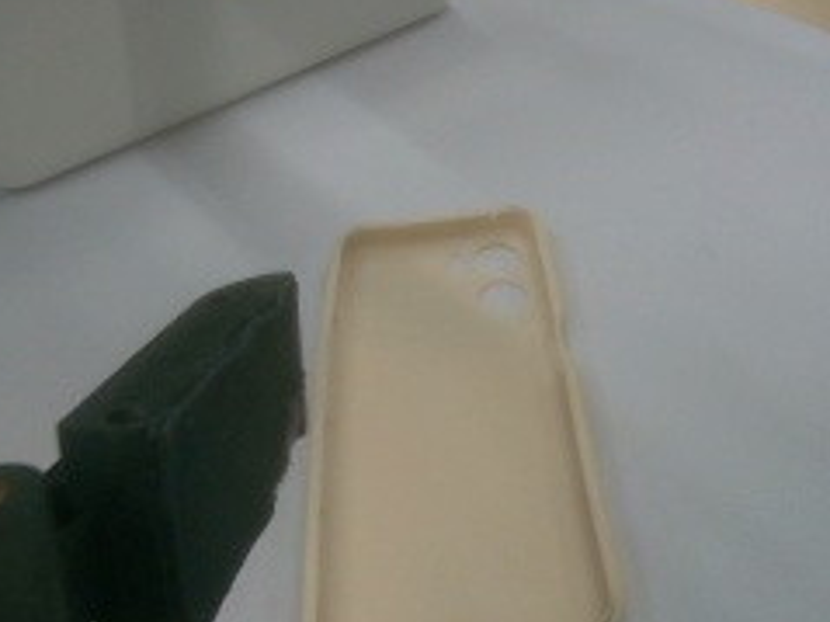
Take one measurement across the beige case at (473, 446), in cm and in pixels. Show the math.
True span ~ 8.2 cm
Edges: (315, 467), (584, 433)
Span in the image = sqrt((584 - 315)**2 + (467 - 433)**2) = 271 px
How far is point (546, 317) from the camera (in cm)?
26.8
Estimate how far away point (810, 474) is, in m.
0.218
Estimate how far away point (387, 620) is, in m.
0.194
